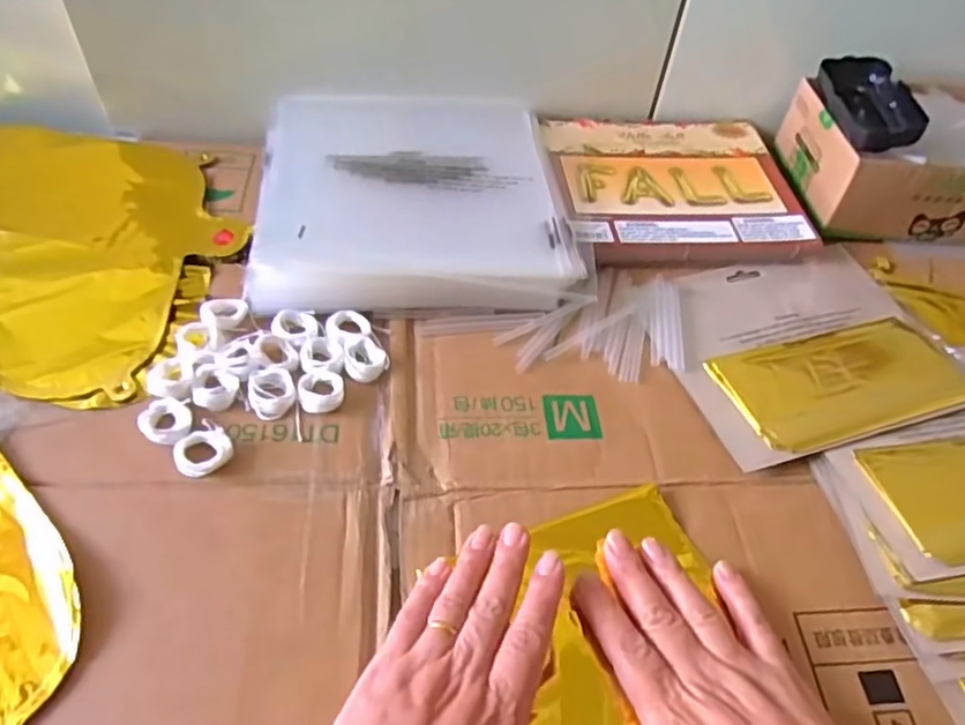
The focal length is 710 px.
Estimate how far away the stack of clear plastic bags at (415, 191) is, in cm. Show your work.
Edge pixels: (250, 250), (589, 250)
Physical span ~ 25.6 cm
Span in pixels = 589 - 250 = 339 px
Depth = focal length * physical span / span in pixels = 710 * 25.6 / 339 = 53.6 cm
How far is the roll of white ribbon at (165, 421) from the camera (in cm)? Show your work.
Edge pixels: (136, 421), (193, 421)
Physical span ~ 3.2 cm
Span in pixels = 193 - 136 = 57 px
Depth = focal length * physical span / span in pixels = 710 * 3.2 / 57 = 39.9 cm
